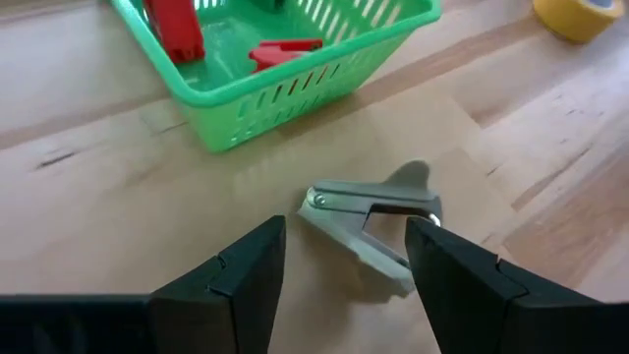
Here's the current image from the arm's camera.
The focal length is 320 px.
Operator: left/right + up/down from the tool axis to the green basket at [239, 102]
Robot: 34 mm to the left and 44 mm up, roughly.
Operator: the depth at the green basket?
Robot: 99 mm from the camera.
